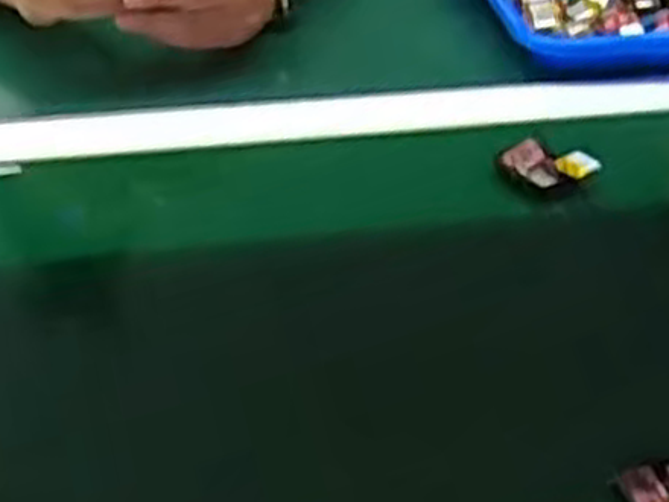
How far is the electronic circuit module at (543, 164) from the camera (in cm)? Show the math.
Opposite edges: (499, 154), (589, 177)
Actual size ≈ 5.7 cm
Size in the image = √((589 − 499)² + (177 − 154)²) = 93 px
Focal length ≈ 1140 px
Distance = focal length × actual size / size in the image = 1140 × 5.7 / 93 = 69.9 cm
